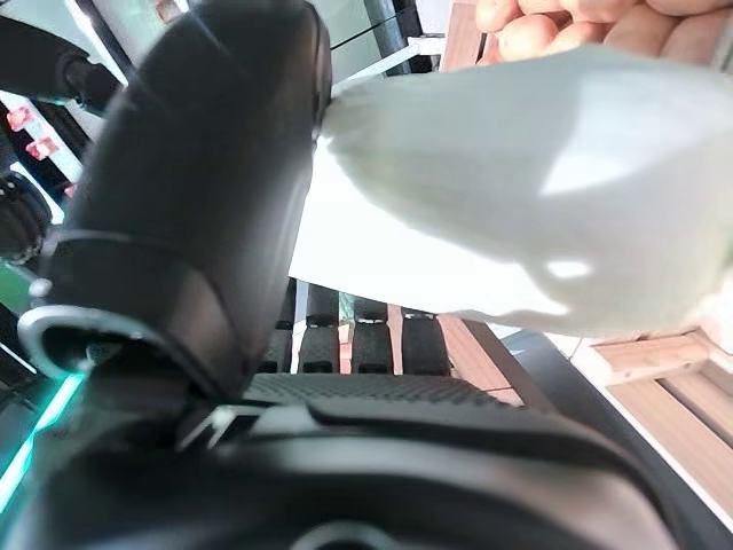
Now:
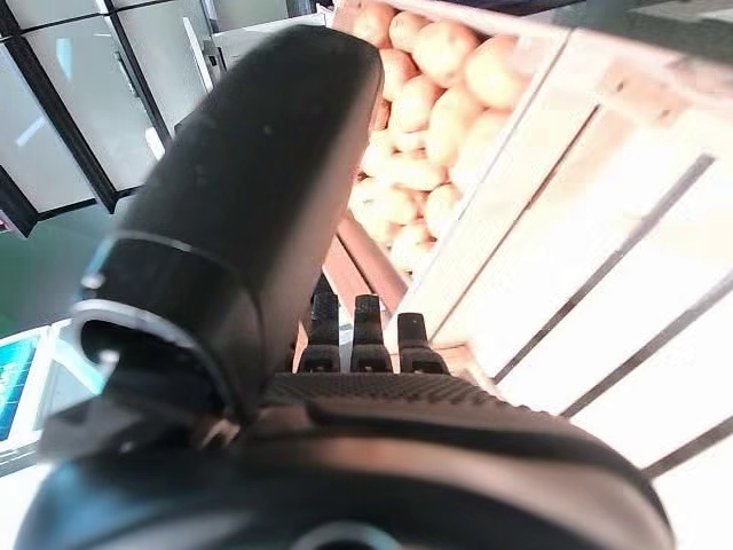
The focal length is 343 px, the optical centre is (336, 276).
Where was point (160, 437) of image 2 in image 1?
on the gripper
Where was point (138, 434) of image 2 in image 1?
on the gripper
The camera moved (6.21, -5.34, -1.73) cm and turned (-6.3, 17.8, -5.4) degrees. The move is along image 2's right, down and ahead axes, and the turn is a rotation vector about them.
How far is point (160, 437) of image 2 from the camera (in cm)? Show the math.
Same point in image 1: it moves with the camera, so can't triangulate
Depth ≈ 4.9 cm
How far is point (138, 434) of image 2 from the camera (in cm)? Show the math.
Same point in image 1: it moves with the camera, so can't triangulate
Depth ≈ 4.9 cm
